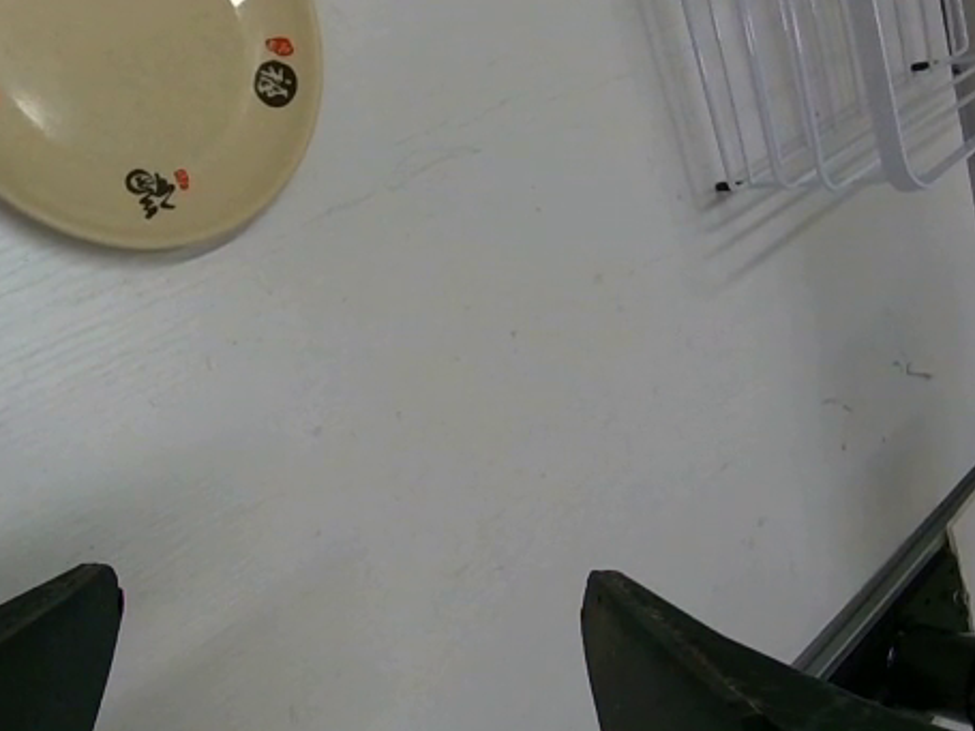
The approach-axis offset between the TCP and the cream round plate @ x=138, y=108 is 22.1 cm.
The left/right gap between the gripper fingers and the cream round plate measures 8.4 cm left.
